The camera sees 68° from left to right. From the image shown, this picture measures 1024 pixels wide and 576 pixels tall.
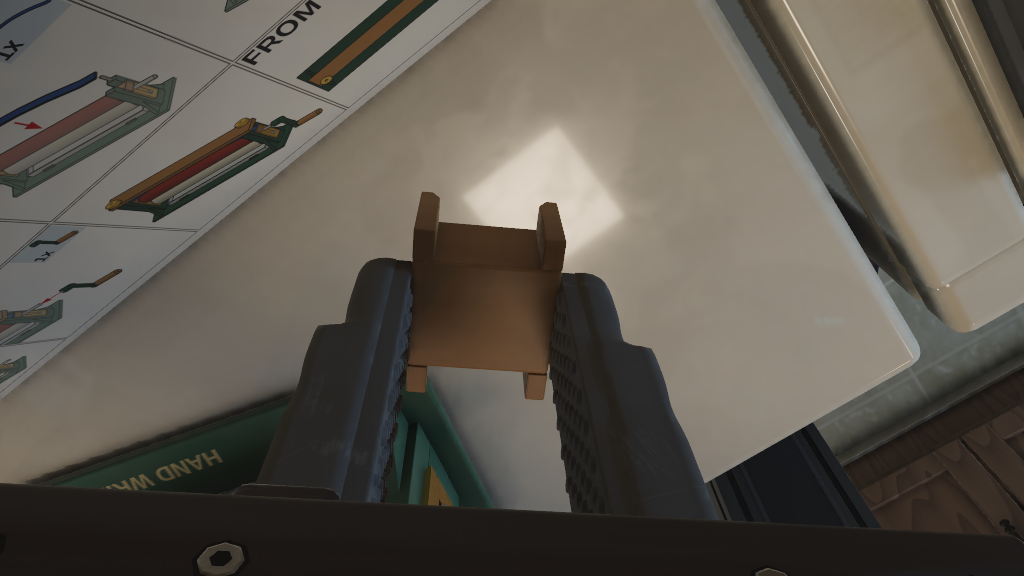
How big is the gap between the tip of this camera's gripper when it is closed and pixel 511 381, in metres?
0.29

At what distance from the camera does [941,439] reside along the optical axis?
1.53 meters

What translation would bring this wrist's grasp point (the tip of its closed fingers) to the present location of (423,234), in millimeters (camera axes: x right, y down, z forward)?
(-11, -14, -16)

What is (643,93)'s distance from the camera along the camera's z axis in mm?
373

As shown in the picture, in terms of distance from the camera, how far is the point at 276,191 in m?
0.39

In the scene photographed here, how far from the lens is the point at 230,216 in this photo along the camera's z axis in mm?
394

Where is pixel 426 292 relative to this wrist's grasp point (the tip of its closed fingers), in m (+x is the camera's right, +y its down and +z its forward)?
(-0.011, -0.003, -0.010)

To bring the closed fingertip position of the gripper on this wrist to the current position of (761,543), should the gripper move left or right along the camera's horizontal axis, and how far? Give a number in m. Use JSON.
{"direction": "right", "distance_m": 0.031}

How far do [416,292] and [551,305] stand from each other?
28 mm

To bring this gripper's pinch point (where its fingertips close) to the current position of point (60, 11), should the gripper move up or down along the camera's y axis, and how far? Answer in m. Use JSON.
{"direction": "up", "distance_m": 0.080}

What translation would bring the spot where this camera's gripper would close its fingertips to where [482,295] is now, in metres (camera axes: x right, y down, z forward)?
(0.000, -0.003, -0.009)

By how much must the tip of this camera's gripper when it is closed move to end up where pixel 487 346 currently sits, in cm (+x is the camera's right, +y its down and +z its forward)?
(0.1, 0.8, -0.4)

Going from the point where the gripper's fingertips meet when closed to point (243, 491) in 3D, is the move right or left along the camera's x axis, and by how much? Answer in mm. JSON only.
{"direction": "left", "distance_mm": 25}

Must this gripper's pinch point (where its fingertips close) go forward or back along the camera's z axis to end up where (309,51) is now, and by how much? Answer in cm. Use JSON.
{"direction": "forward", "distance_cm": 13.4}

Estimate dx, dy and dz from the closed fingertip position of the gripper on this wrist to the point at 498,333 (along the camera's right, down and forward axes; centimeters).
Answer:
(0.4, 0.5, -0.5)

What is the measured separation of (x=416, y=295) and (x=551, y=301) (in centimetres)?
2.7

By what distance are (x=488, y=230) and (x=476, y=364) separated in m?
0.03

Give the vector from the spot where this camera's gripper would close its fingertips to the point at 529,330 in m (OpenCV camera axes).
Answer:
(0.010, 0.005, -0.005)

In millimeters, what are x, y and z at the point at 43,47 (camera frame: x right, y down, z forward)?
(-133, -69, 217)

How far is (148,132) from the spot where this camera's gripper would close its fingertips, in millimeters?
187
